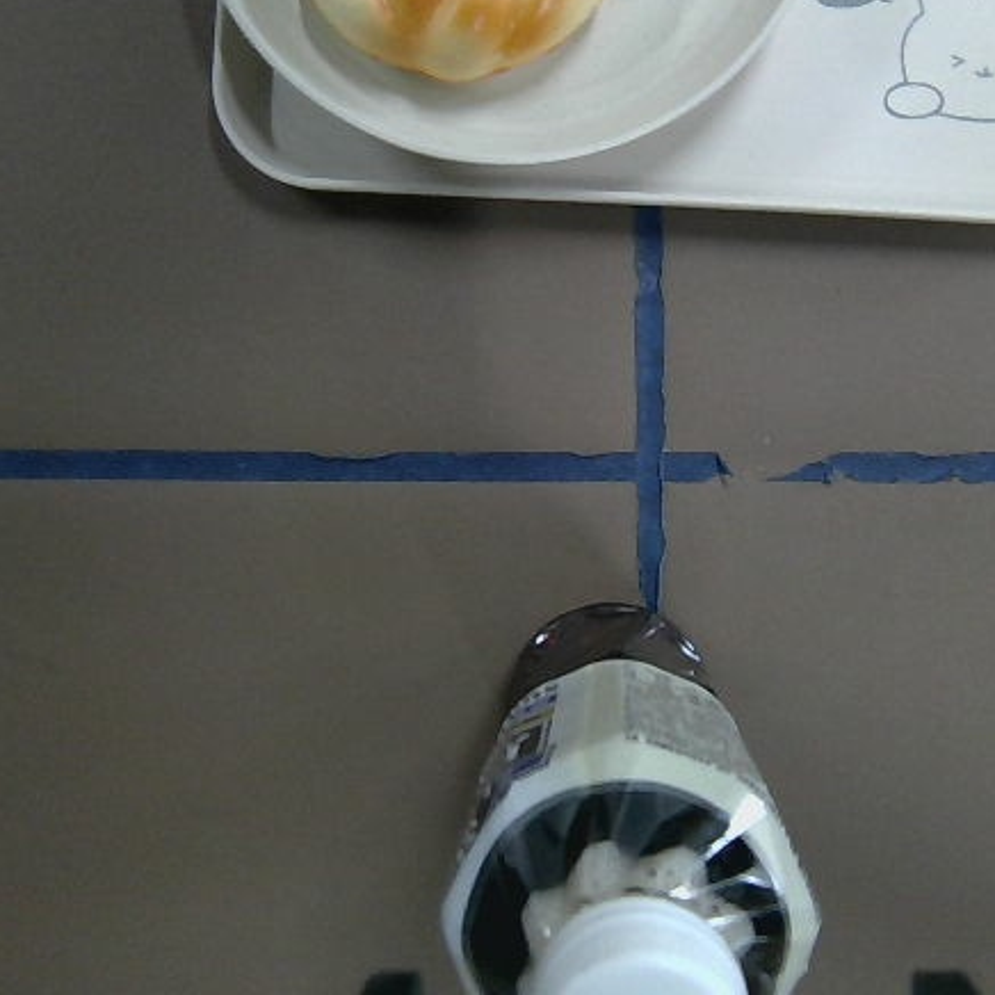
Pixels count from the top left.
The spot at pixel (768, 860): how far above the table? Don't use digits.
six inches
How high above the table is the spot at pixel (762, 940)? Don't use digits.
six inches
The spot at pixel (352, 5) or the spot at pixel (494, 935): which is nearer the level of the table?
the spot at pixel (352, 5)
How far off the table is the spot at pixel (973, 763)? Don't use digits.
zero inches
